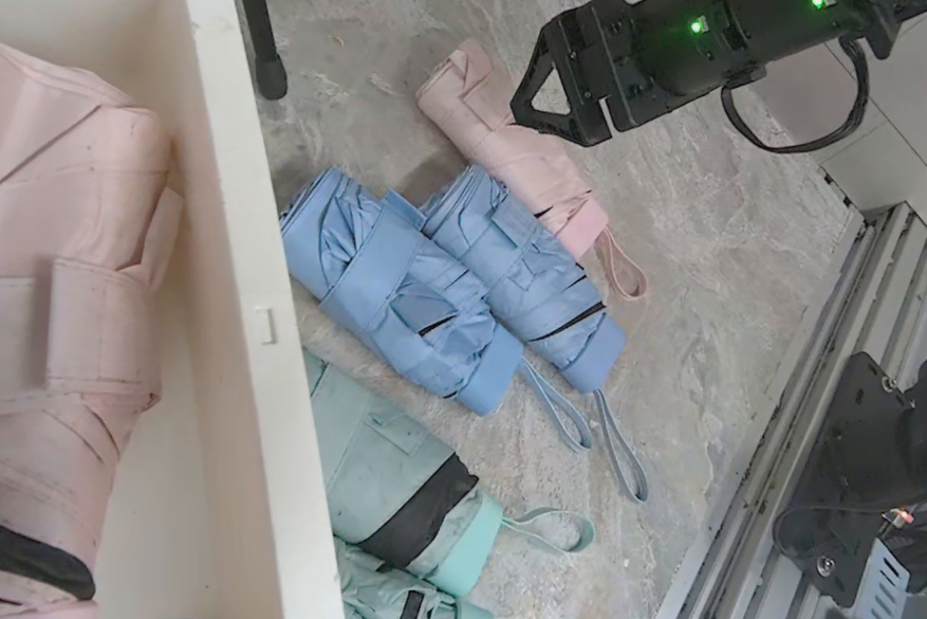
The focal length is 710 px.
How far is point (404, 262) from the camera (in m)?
0.41
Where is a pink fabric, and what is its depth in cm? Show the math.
Location: (467, 94)
Endpoints: (441, 67), (646, 279)
Size in pixels = sqrt((646 - 441)^2 + (279 - 67)^2) = 295 px
Actual size ≈ 21.2 cm
Distance = focal length * actual size / size in pixels = 710 * 21.2 / 295 = 51.0 cm
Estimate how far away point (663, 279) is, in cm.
55.5
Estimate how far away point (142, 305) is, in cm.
19.7
